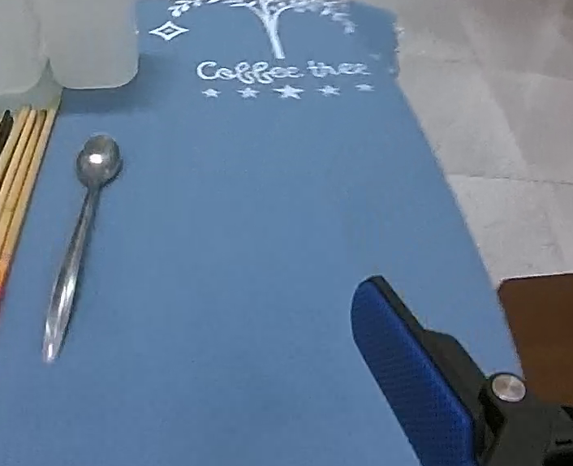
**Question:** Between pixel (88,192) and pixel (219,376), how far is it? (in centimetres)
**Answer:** 13.2 cm

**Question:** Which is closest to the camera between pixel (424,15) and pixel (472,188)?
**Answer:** pixel (472,188)

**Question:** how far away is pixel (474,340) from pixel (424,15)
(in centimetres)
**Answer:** 160.1 cm

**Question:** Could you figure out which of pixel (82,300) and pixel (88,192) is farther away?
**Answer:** pixel (88,192)

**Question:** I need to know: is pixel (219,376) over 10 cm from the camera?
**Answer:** yes

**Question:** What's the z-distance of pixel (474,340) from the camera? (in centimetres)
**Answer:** 23.7 cm

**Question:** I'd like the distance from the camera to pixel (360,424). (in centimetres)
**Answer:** 20.7 cm

